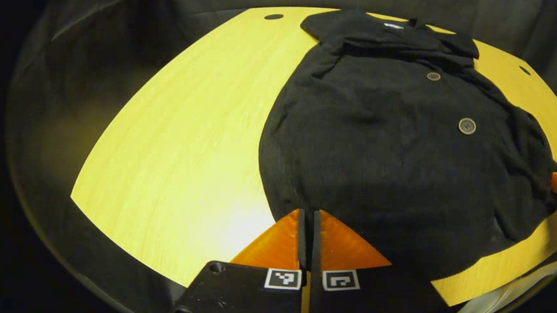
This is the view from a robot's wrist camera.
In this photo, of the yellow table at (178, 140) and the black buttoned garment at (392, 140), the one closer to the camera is the black buttoned garment.
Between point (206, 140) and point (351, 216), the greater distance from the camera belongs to point (206, 140).
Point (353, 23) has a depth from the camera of 26 centimeters.
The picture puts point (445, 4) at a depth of 32 centimeters.
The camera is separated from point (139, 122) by 25 centimeters.
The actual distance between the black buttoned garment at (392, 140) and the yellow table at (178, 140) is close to 22 centimeters.
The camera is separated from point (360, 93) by 20 centimeters.
